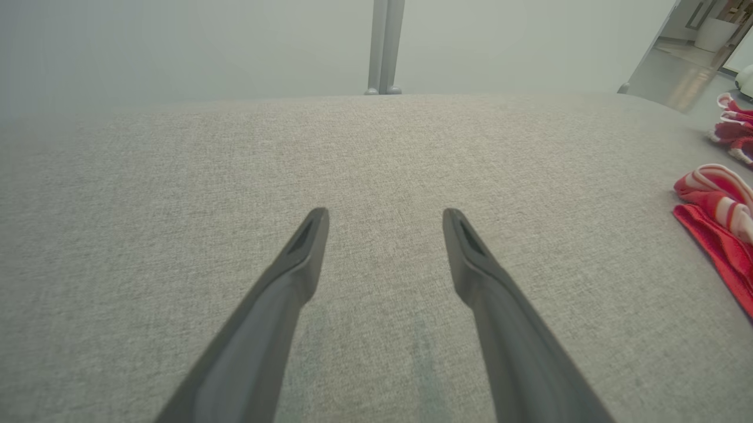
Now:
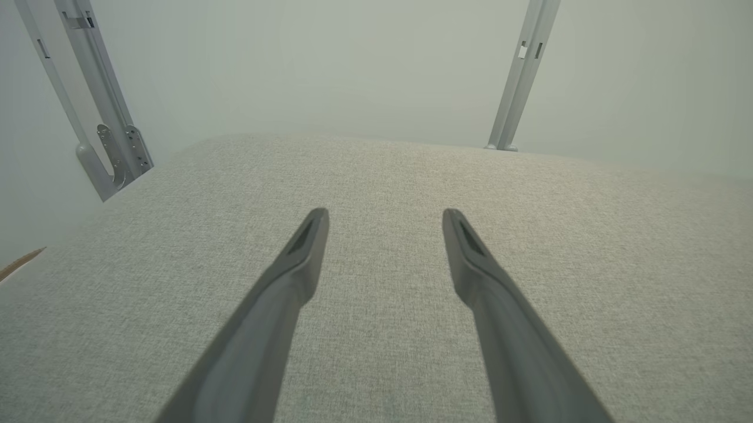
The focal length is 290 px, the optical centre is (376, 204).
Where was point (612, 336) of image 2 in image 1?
hidden
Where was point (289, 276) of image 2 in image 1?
on the gripper
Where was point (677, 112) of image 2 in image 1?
[547, 28]
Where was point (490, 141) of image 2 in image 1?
[370, 84]
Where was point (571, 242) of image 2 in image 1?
hidden
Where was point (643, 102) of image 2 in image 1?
[517, 19]
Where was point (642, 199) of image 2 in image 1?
[531, 134]
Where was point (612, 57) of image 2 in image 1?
out of view
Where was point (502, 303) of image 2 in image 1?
on the gripper
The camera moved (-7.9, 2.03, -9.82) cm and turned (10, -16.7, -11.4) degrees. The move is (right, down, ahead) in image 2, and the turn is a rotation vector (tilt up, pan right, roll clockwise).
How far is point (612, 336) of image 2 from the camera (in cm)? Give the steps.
In image 1: hidden, so can't triangulate
Depth by eye ≈ 18.4 cm
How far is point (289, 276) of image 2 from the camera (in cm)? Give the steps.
In image 1: it moves with the camera, so can't triangulate
Depth by eye ≈ 7.9 cm
